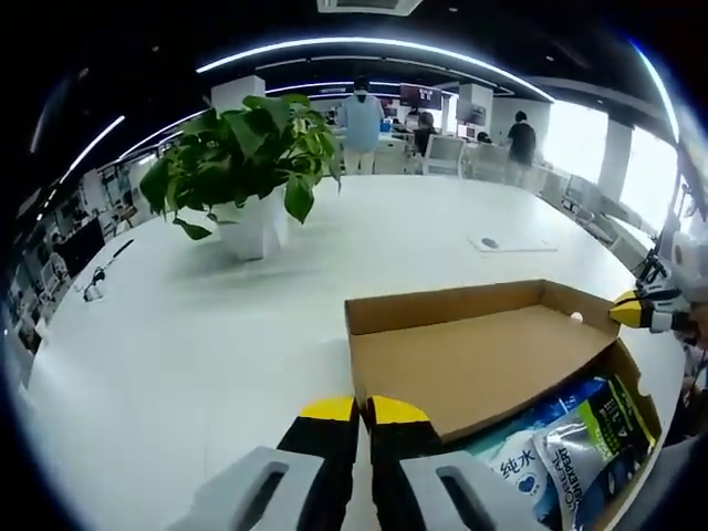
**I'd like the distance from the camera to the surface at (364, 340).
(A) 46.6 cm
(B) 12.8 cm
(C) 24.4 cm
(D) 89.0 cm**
(C) 24.4 cm

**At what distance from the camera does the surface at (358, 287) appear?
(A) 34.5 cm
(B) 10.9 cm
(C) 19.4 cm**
(A) 34.5 cm

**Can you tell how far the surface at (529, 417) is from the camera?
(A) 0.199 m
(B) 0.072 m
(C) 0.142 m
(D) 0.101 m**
(C) 0.142 m

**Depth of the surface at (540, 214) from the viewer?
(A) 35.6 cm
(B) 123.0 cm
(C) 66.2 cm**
(C) 66.2 cm

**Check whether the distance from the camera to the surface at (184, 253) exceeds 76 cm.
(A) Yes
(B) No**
(B) No

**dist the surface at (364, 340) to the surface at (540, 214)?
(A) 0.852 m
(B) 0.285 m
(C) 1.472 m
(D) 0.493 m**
(A) 0.852 m

